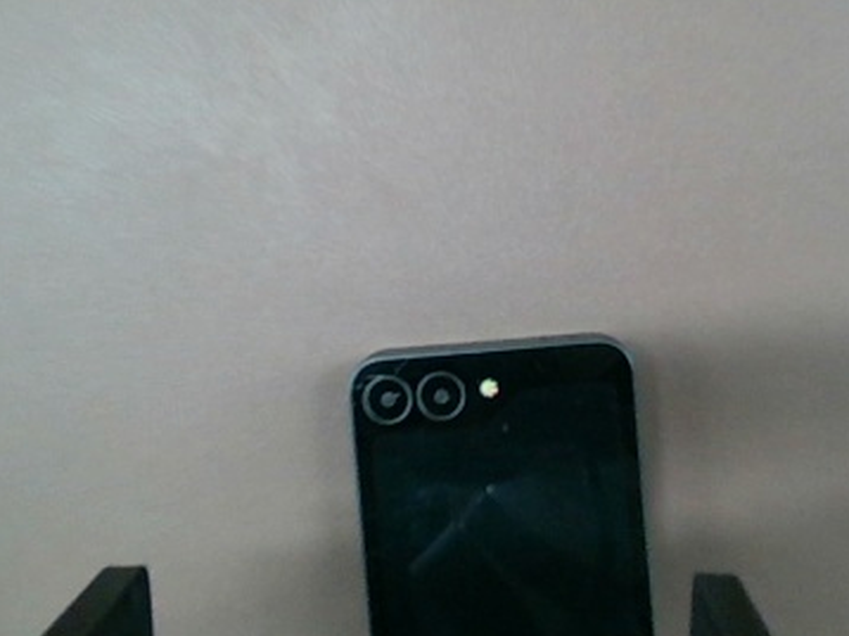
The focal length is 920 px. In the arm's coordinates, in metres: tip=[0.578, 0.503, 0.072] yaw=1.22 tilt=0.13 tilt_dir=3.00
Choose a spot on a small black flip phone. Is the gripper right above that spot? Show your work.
Small black flip phone: at (501, 509)
Going straight down, the gripper lands at: (451, 503)
Error right in the image ≈ 0.012 m
Error up in the image ≈ -0.002 m
Image right, in the arm's axes = (cos(yaw), sin(yaw)) = (cos(1.22), sin(1.22)) = (0.344, 0.939)
Image up, in the arm's axes = (-sin(yaw), cos(yaw)) = (-0.939, 0.344)
Move = error right * image right + error up * image up = 0.012 * (0.344, 0.939) + (-0.002) * (-0.939, 0.344) = (0.006, 0.011) m
Goal = tip + move = (0.578, 0.503) + (0.006, 0.011) = (0.584, 0.514) m
Distance to move = sqrt(0.006^2 + 0.011^2) = 0.013 m
Lined up (within 0.02 m)? 0.013 < 0.02, so yes
